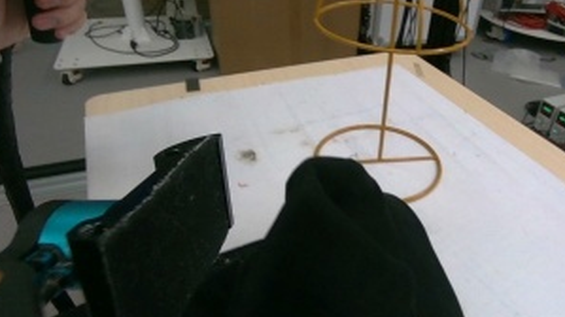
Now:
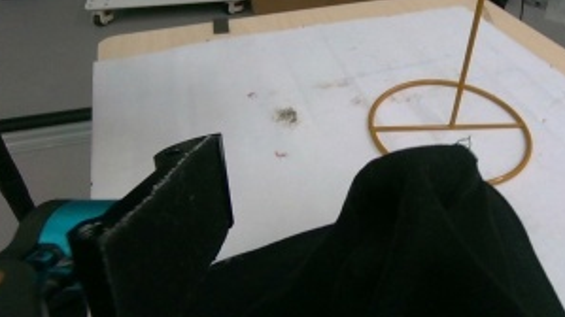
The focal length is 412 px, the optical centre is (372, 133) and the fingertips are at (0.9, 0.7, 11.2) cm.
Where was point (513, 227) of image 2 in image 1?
[412, 226]
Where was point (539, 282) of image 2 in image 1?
[430, 264]
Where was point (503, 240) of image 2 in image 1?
[399, 232]
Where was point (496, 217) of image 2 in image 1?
[394, 217]
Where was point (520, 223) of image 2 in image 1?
[421, 225]
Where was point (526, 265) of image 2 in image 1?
[421, 251]
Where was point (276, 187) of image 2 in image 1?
[239, 209]
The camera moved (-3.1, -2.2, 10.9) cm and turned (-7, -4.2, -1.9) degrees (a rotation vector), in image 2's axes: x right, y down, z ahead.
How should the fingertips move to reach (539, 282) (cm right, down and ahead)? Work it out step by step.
Match in image 1: (430, 264)
Lens distortion: small
Corrected for the turn = (430, 264) rotated by (7, 4.2, 1.9) degrees = (455, 214)
Parallax in x = 455 - 539 = -84 px
Pixels from centre = 455 - 372 = 83 px
Depth = (focal length * move right - pixels from centre * move ahead) / parallax = (412 * (-3.1) - 83 * 10.9) / (-84) = (-1277.2 - 904.7) / (-84) = -2181.9 / (-84) = 26.0 cm
Right of the camera = (x - centre x) * depth / focal length = (539 - 372) * 26.0 / 412 = 10.5 cm
Down from the camera = (y - centre y) * depth / focal length = (282 - 133) * 26.0 / 412 = 9.4 cm
From the fingertips = (right, down, depth) - fingertips = (10.5, 9.4, 26.0) - (0.9, 0.7, 11.2) = (9.6, 8.7, 14.8) cm
Would the fingertips close on that exact spot? no
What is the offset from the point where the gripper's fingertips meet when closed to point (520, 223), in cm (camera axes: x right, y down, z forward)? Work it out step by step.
Match in image 1: (421, 225)
Lens distortion: small
Corrected for the turn = (421, 225) rotated by (7, 4.2, 1.9) degrees = (448, 176)
Parallax in x = 448 - 520 = -72 px
Pixels from centre = 448 - 372 = 76 px
Depth = (focal length * move right - pixels from centre * move ahead) / parallax = (412 * (-3.1) - 76 * 10.9) / (-72) = (-1277.2 - 828.4) / (-72) = -2105.6 / (-72) = 29.2 cm
Right of the camera = (x - centre x) * depth / focal length = (520 - 372) * 29.2 / 412 = 10.5 cm
Down from the camera = (y - centre y) * depth / focal length = (223 - 133) * 29.2 / 412 = 6.4 cm
From the fingertips = (right, down, depth) - fingertips = (10.5, 6.4, 29.2) - (0.9, 0.7, 11.2) = (9.6, 5.7, 18.0) cm
Would the fingertips close on that exact spot? no
